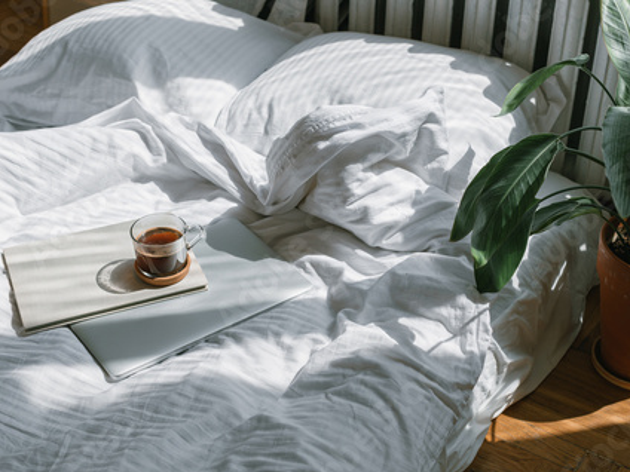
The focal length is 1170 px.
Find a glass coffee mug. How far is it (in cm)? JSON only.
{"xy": [164, 247], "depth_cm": 171.3}
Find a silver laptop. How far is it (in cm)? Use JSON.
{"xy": [202, 310], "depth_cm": 173.3}
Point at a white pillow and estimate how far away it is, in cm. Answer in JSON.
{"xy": [385, 86], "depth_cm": 212.6}
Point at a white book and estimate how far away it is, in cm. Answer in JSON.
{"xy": [83, 278], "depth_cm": 176.2}
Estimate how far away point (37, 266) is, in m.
1.78
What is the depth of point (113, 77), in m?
2.25
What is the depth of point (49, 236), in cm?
188.2
